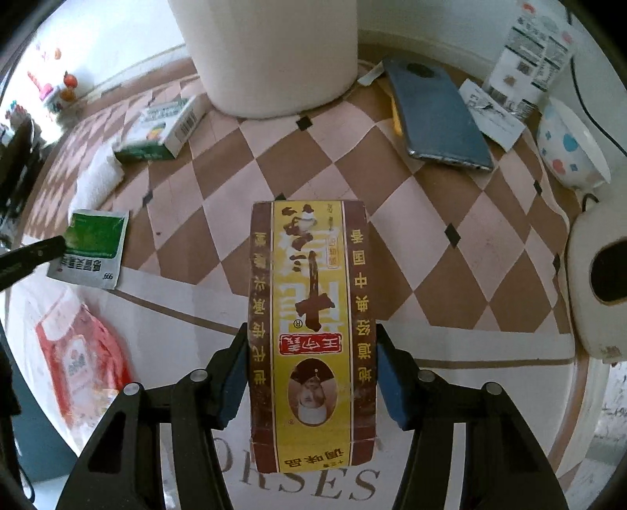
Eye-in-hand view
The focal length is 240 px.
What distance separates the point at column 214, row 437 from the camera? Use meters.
Estimated at 0.12 meters.
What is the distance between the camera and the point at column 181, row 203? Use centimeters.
That's 16 centimeters.
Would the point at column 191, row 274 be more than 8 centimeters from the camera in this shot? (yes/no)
Yes
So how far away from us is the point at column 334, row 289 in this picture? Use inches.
Close to 4 inches.
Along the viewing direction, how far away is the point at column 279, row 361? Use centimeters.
10 centimeters.
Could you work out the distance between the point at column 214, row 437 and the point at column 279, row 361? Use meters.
I'd say 0.09 meters.
